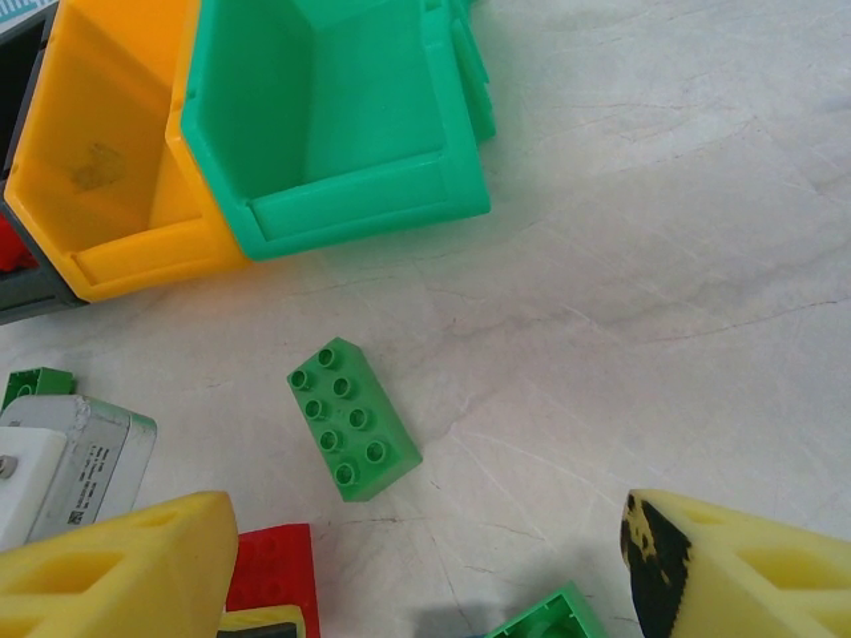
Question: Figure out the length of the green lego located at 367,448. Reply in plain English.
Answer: 6.3 cm.

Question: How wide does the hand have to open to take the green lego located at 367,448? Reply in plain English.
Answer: About 3.4 cm, judging by the image.

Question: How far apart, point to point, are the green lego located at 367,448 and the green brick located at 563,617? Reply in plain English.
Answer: Around 9.0 cm, point to point.

